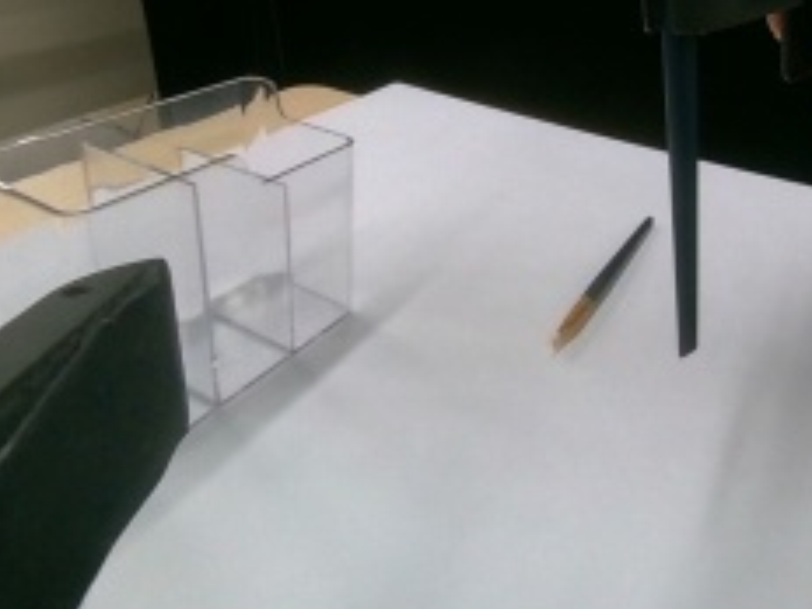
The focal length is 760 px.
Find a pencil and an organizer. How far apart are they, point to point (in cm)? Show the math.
Pencil: pixel (596, 292), depth ≈ 37.2 cm
Organizer: pixel (194, 180), depth ≈ 23.5 cm
Difference across the image ≈ 15.4 cm
Depth difference = 37.2 − 23.5 = 13.7 cm
Total distance = √(difference across the image² + depth difference²) = √(15.4² + 13.7²) = 20.6 cm
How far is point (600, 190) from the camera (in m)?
0.49
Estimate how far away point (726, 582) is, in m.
0.24
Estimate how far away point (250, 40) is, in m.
1.46
